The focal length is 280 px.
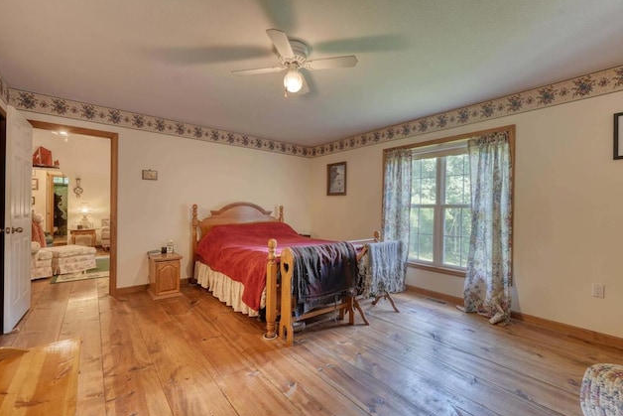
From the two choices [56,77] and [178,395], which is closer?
[178,395]

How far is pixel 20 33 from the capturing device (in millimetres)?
2054

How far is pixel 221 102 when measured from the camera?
3361 mm

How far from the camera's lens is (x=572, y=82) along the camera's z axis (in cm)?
268

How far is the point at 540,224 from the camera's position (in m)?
2.88

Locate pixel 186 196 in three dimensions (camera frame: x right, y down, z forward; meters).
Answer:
(-1.89, -0.18, 4.25)

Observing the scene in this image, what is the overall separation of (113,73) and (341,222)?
373 centimetres

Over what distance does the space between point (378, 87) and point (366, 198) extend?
203 cm

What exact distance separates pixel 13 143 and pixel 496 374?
4480 millimetres

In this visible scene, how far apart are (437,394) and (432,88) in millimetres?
2712

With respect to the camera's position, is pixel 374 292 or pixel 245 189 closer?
pixel 374 292

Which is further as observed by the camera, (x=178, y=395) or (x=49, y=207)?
(x=49, y=207)

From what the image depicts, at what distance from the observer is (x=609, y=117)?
2508 millimetres

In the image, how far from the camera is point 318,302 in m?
2.66

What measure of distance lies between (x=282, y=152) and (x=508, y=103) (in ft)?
11.5

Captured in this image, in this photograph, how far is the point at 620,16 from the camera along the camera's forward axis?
1795 millimetres

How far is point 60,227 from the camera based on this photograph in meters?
7.49

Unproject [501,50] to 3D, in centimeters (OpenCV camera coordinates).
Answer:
(148, -123, 218)

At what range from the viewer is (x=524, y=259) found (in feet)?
9.79

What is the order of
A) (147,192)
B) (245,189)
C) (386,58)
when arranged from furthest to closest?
(245,189) > (147,192) > (386,58)

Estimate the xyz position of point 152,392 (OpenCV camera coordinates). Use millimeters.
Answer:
(-1018, 1178, 1799)

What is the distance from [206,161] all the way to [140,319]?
2.41 m

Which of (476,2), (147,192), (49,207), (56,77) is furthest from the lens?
(49,207)
